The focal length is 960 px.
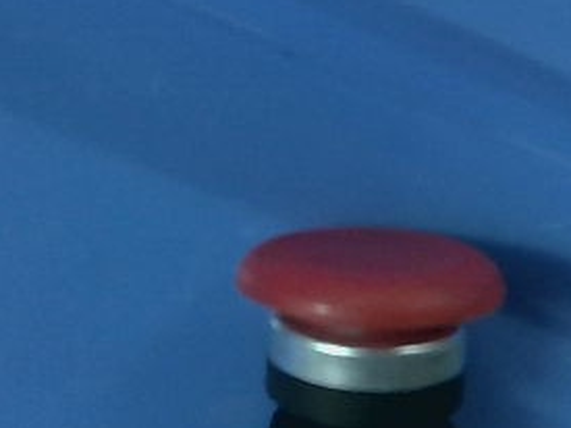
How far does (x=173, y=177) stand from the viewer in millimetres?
154

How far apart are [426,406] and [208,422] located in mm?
45

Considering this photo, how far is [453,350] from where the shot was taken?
5.10 inches

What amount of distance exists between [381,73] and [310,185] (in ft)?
0.07

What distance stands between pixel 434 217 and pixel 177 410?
0.05 m

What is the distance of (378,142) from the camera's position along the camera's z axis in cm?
15.4

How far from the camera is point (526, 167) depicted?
0.15 metres

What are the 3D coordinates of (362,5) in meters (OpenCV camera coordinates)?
(0.011, -0.029, 0.132)

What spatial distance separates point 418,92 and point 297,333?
0.148 feet

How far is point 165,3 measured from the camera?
15.0cm

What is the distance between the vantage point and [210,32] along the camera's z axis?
15.1 cm

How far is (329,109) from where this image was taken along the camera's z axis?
153mm

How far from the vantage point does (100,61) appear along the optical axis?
0.495ft

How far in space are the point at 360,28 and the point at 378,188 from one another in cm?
2.8

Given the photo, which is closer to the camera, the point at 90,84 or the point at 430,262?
the point at 430,262

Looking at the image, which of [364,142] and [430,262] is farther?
[364,142]

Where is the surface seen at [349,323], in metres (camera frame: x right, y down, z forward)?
(0.008, 0.014, 0.122)

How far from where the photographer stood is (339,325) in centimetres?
12.2

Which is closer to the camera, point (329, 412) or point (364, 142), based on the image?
point (329, 412)

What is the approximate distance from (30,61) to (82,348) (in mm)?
46

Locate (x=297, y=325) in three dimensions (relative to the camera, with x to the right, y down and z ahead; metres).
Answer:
(0.002, 0.015, 0.126)
